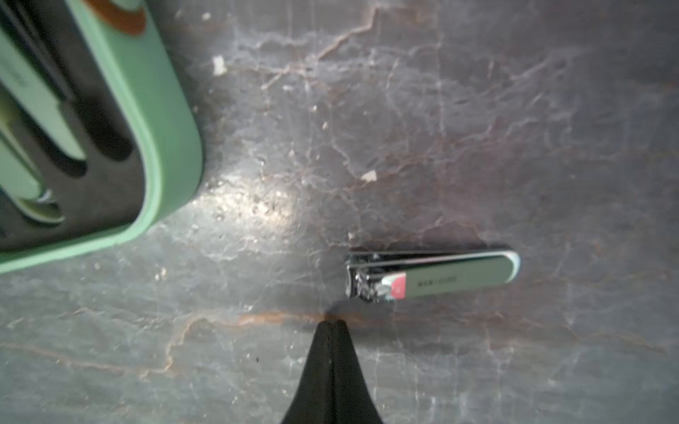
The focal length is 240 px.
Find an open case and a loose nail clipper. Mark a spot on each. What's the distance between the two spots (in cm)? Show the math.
Open case: pixel (166, 146), depth ≈ 6.6 cm
Loose nail clipper: pixel (433, 275), depth ≈ 7.7 cm
Gap in the image plane ≈ 8.6 cm
Depth gap = 7.7 - 6.6 = 1.1 cm
Total distance = sqrt(gap in the image plane^2 + depth gap^2) = sqrt(8.6^2 + 1.1^2) = 8.7 cm
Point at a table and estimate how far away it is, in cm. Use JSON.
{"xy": [477, 110], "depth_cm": 6.8}
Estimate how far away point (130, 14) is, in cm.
5.9
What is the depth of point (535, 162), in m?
0.071
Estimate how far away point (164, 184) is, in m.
0.067
